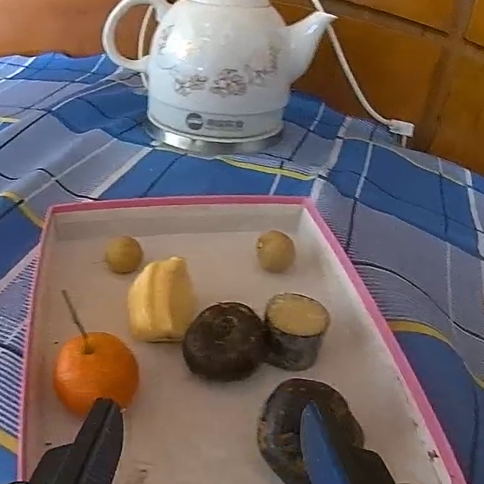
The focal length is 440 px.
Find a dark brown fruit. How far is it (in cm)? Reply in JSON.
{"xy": [222, 348], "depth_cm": 21.7}
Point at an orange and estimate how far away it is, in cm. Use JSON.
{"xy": [95, 367], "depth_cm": 19.0}
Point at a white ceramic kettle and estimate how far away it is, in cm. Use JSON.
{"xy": [222, 61], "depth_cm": 36.3}
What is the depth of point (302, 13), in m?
0.477
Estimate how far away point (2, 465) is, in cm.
18.3
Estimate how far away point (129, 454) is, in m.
0.194
